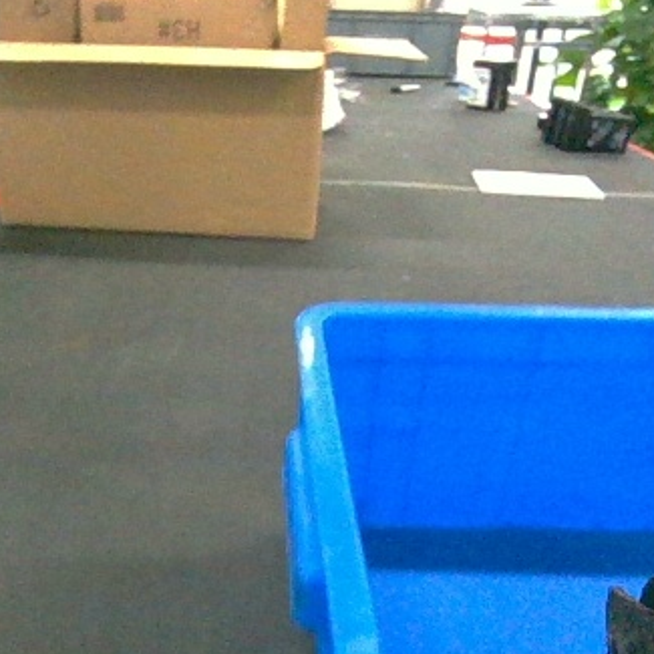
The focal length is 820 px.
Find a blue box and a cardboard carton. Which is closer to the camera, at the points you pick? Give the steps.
Blue box: pixel (498, 463), depth ~ 52.7 cm
Cardboard carton: pixel (143, 17), depth ~ 105.7 cm
Compare the depths: 52.7 < 105.7
Closer: blue box
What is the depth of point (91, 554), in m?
0.56
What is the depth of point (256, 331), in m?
0.89
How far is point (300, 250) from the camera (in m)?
1.12
